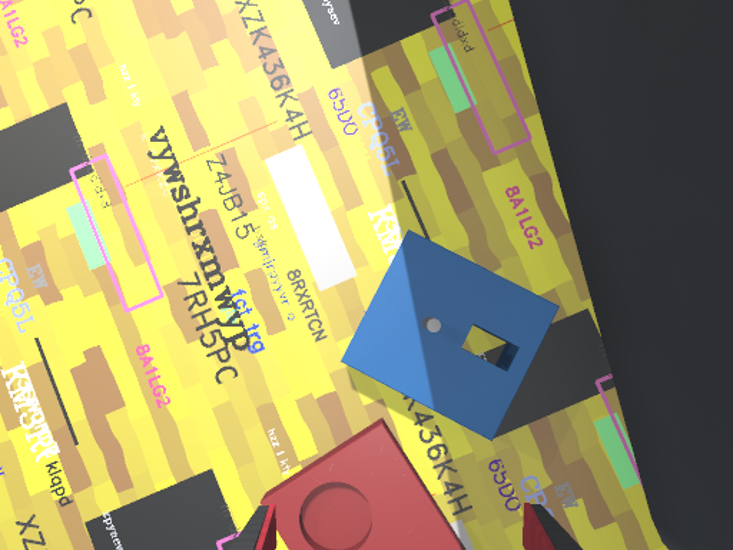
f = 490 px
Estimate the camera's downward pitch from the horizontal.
87°

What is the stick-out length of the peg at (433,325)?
2 cm

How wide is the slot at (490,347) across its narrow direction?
1 cm

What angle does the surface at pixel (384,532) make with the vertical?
90°

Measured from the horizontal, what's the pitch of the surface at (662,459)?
90°

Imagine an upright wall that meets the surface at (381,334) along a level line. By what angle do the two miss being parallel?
90°

